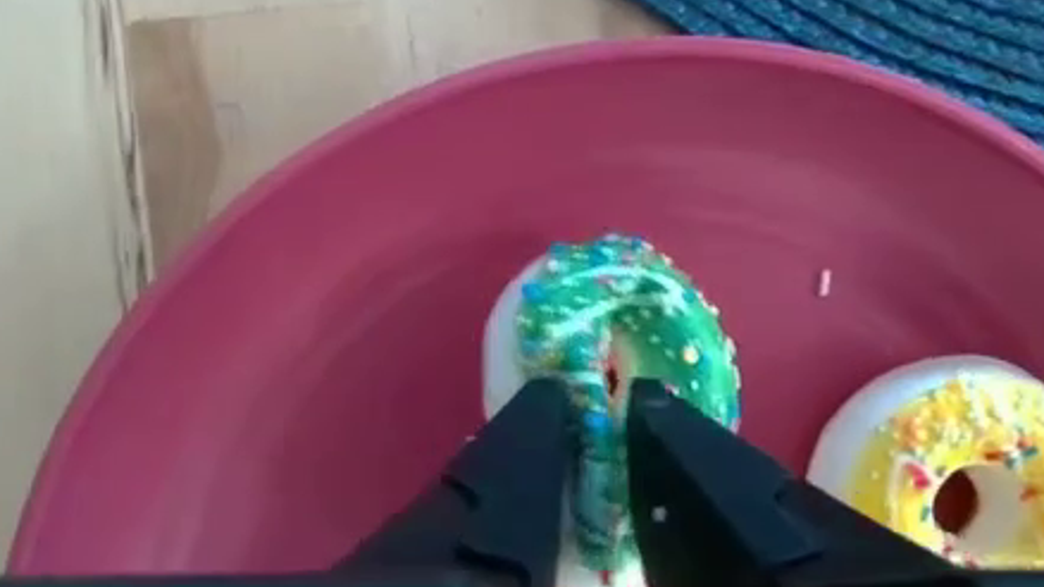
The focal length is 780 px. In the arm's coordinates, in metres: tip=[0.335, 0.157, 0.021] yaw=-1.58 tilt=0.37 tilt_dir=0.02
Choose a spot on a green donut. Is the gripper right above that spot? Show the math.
Green donut: pixel (609, 344)
Spot straight below the gripper: (582, 388)
Error right in the image ≈ 0.002 m
Error up in the image ≈ 0.009 m
Image right, in the arm's axes = (cos(yaw), sin(yaw)) = (cos(-1.58), sin(-1.58)) = (-0.009, -1.000)
Image up, in the arm's axes = (-sin(yaw), cos(yaw)) = (1.000, -0.009)
Move = error right · image right + error up · image up = 0.002 · (-0.009, -1.000) + 0.009 · (1.000, -0.009) = (0.009, -0.002) m
Target = tip + move = (0.335, 0.157) + (0.009, -0.002) = (0.344, 0.155) m
Distance to move = √(0.009² + (-0.002)²) = 0.009 m
Lined up (within 0.02 m)? 0.009 < 0.02, so yes
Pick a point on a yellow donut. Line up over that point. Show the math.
Yellow donut: pixel (966, 468)
Spot straight below the gripper: (582, 388)
Error right in the image ≈ 0.057 m
Error up in the image ≈ -0.010 m
Image right, in the arm's axes = (cos(yaw), sin(yaw)) = (cos(-1.58), sin(-1.58)) = (-0.009, -1.000)
Image up, in the arm's axes = (-sin(yaw), cos(yaw)) = (1.000, -0.009)
Move = error right · image right + error up · image up = 0.057 · (-0.009, -1.000) + (-0.010) · (1.000, -0.009) = (-0.011, -0.057) m
Target = tip + move = (0.335, 0.157) + (-0.011, -0.057) = (0.324, 0.100) m
Distance to move = √((-0.011)² + (-0.057)²) = 0.058 m
Lined up already (within 0.02 m)? 0.058 ≥ 0.02, so no
